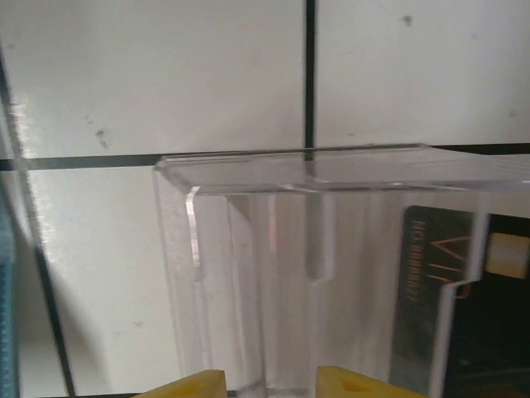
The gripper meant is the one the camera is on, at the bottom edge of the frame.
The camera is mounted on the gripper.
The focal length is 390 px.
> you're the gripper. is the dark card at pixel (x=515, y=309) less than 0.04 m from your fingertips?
no
